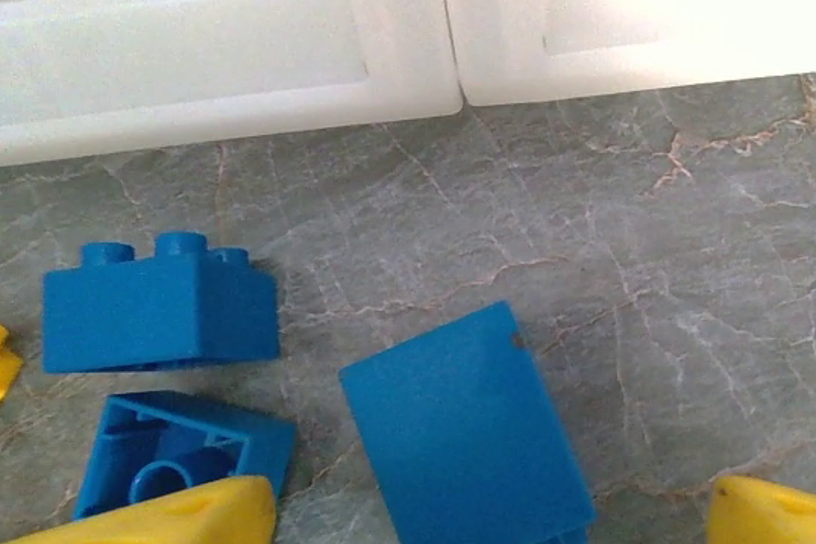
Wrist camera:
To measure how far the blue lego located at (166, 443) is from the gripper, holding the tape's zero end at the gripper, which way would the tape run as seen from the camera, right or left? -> left
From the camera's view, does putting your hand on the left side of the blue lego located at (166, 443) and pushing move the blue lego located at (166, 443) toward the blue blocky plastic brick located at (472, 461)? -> yes
